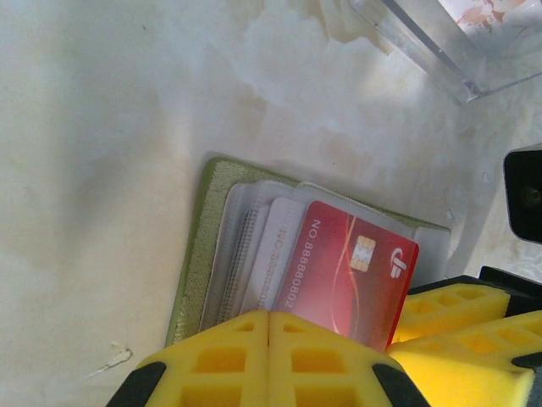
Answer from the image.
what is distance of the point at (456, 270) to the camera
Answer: About 20.7 cm
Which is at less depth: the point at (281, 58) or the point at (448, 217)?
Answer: The point at (281, 58)
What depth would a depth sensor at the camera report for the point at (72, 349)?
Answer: About 7.3 cm
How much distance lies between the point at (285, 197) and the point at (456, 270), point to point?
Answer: About 16.8 cm
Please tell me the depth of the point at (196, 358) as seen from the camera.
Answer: About 6.9 cm
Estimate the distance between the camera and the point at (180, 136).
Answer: About 8.1 cm
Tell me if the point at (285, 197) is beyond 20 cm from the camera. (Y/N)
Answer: N
